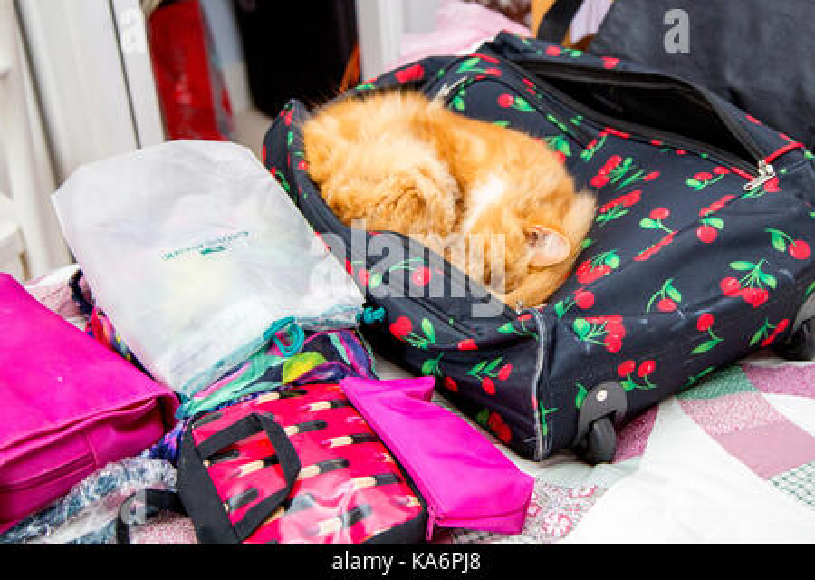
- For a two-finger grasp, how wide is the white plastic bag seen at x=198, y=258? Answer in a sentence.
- The span of the white plastic bag seen at x=198, y=258 from edge to edge is 25.7 cm.
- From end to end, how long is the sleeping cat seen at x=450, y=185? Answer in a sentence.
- The actual length of the sleeping cat seen at x=450, y=185 is close to 34.9 cm.
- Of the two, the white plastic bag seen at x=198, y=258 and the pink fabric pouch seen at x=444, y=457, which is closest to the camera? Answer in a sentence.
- Between the white plastic bag seen at x=198, y=258 and the pink fabric pouch seen at x=444, y=457, the one that comes first in depth is the pink fabric pouch.
